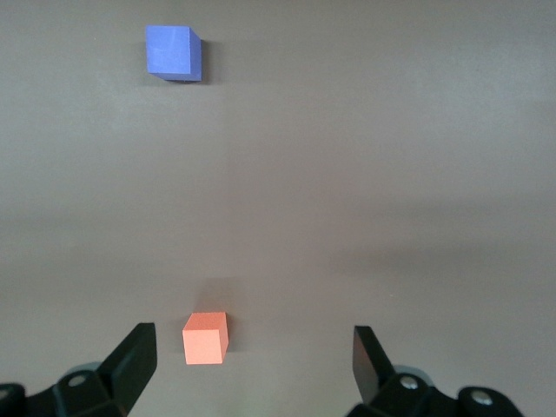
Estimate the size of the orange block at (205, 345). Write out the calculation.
True size ≈ 8.5 cm
Edge pixels: (204, 312), (206, 364)
Apparent size = sqrt((206 - 204)^2 + (364 - 312)^2) = 52 px
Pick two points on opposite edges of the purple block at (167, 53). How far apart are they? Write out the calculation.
True size ≈ 7.9 cm
Edge pixels: (146, 53), (201, 53)
Apparent size = 201 - 146 = 55 px
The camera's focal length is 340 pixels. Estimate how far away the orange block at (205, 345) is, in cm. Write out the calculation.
Depth = focal length * true size / apparent size = 340 * 8.5 / 52 = 55.6 cm
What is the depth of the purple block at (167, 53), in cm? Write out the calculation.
Depth = focal length * true size / apparent size = 340 * 7.9 / 55 = 48.8 cm
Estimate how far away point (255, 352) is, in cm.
61.5
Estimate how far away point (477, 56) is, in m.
0.504
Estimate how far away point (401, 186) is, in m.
0.547
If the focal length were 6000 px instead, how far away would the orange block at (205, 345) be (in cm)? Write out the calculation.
Depth = focal length * true size / apparent size = 6000 * 8.5 / 52 = 980.8 cm
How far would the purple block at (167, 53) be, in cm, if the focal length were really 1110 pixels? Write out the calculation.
Depth = focal length * true size / apparent size = 1110 * 7.9 / 55 = 159.4 cm
